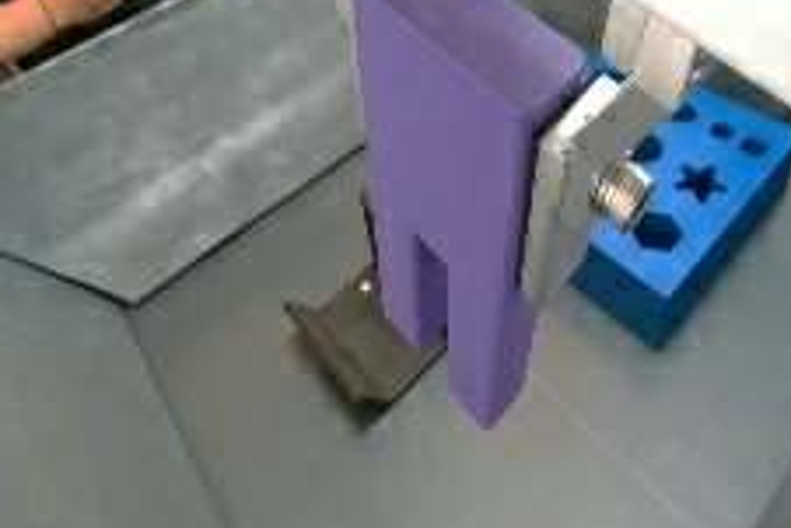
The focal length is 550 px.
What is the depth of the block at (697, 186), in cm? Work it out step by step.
Real span ~ 23.3 cm
Endpoints: (604, 305), (756, 113)
Apparent span = sqrt((756 - 604)**2 + (305 - 113)**2) = 245 px
Distance from the camera = focal length * real span / apparent span = 550 * 23.3 / 245 = 52.3 cm
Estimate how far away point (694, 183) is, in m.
0.520
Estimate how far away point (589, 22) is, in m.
0.767
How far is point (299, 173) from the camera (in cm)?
65.9
